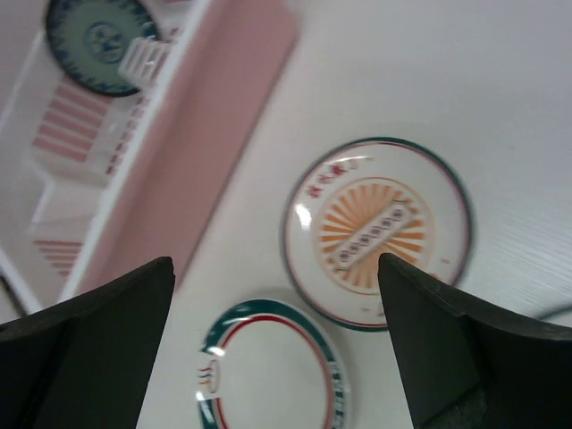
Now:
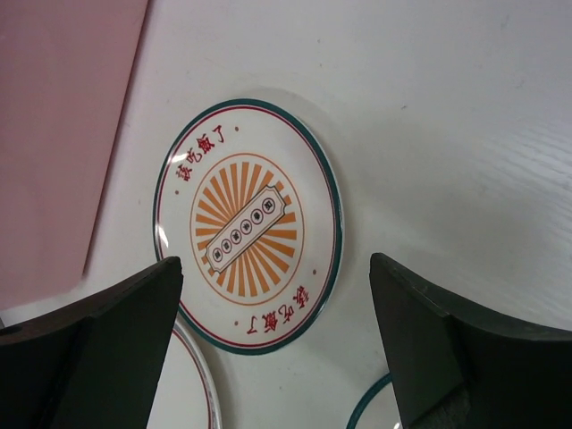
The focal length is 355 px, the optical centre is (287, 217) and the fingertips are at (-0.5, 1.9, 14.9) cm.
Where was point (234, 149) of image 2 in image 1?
[364, 174]
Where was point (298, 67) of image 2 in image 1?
[420, 118]
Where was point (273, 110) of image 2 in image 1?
[407, 144]
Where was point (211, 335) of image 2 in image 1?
[338, 319]
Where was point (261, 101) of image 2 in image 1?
[396, 138]
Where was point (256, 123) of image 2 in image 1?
[387, 154]
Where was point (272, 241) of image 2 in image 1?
[400, 242]
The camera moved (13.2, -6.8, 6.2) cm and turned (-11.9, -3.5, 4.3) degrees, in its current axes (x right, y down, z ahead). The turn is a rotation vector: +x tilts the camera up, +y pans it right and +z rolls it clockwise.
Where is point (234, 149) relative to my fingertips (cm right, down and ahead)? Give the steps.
Match in image 1: (364, 174)
Lens distortion: small
Corrected for the turn = (364, 174) rotated by (11.9, 3.5, -4.3) degrees = (385, 88)
Shift in x = 385 - 234 = 151 px
Pixels from centre = 385 - 287 = 98 px
Depth = (focal length * move right - pixels from centre * move ahead) / shift = (355 * 13.2 - 98 * 6.2) / 151 = (4686 - 607.6) / 151 = 4078.4 / 151 = 27.0 cm
Right of the camera = (x - centre x) * depth / focal length = (234 - 287) * 27.0 / 355 = -4.0 cm
Down from the camera = (y - centre y) * depth / focal length = (149 - 217) * 27.0 / 355 = -5.2 cm
Offset = (right, down, depth) - fingertips = (-4.0, -5.2, 27.0) - (-0.5, 1.9, 14.9) = (-3.5, -7.1, 12.1) cm
Between the fingers? no
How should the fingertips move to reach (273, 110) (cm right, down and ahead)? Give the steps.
Match in image 1: (407, 144)
Lens distortion: small
Corrected for the turn = (407, 144) rotated by (11.9, 3.5, -4.3) degrees = (432, 49)
Shift in x = 432 - 273 = 159 px
Pixels from centre = 432 - 287 = 145 px
Depth = (focal length * move right - pixels from centre * move ahead) / shift = (355 * 13.2 - 145 * 6.2) / 159 = (4686 - 899) / 159 = 3787 / 159 = 23.8 cm
Right of the camera = (x - centre x) * depth / focal length = (273 - 287) * 23.8 / 355 = -0.9 cm
Down from the camera = (y - centre y) * depth / focal length = (110 - 217) * 23.8 / 355 = -7.2 cm
Offset = (right, down, depth) - fingertips = (-0.9, -7.2, 23.8) - (-0.5, 1.9, 14.9) = (-0.4, -9.1, 8.9) cm
Between the fingers? no
